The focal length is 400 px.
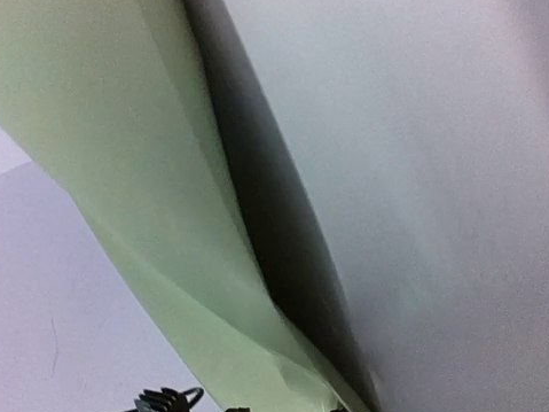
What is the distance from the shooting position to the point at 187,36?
0.315 ft

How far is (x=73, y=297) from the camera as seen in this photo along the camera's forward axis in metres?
0.692

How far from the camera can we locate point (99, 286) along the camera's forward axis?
713 millimetres

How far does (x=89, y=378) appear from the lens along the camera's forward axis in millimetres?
655

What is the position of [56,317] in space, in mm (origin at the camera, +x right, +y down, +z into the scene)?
(-427, 211, 671)

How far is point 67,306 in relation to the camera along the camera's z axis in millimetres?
683

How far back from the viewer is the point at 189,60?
0.097m

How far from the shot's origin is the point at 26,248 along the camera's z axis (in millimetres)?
692

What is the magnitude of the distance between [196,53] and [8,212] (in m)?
0.807

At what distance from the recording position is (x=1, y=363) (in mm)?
610

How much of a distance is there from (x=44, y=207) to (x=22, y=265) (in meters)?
0.128

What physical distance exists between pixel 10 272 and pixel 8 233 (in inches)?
3.19

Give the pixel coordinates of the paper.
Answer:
[102,122]

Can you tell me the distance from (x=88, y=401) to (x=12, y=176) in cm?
49.0

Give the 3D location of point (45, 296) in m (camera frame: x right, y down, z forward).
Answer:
(-0.454, 0.173, 0.677)
